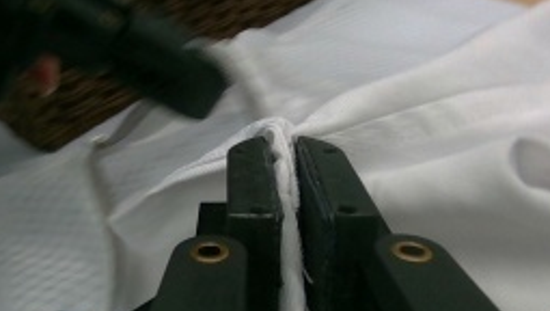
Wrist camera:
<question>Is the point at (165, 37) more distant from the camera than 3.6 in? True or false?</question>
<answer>true</answer>
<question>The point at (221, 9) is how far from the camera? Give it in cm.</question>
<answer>The depth is 34.0 cm.</answer>
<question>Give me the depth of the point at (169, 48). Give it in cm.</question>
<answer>About 14.8 cm.</answer>
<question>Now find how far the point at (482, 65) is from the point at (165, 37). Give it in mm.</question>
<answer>243 mm or so.</answer>
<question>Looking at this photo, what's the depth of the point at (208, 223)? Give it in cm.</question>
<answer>Estimated at 8.6 cm.</answer>
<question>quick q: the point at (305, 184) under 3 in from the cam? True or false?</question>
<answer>false</answer>
